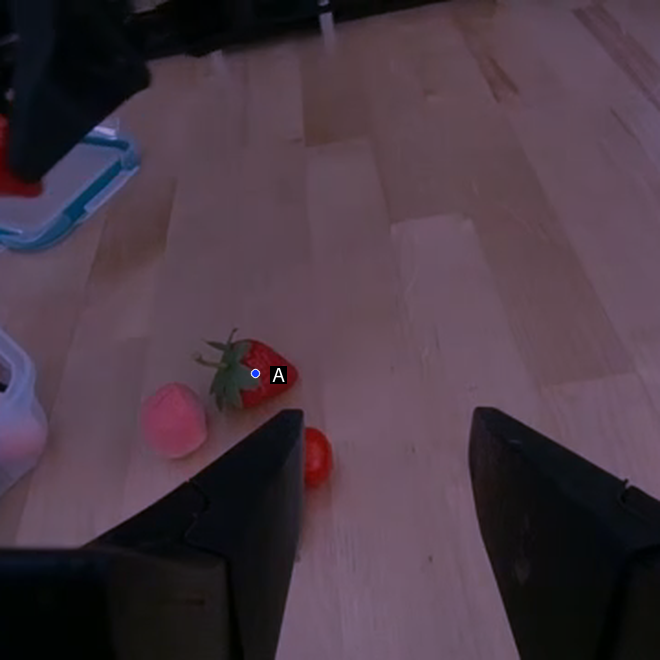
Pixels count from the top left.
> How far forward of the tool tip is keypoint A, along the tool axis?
14.7 cm
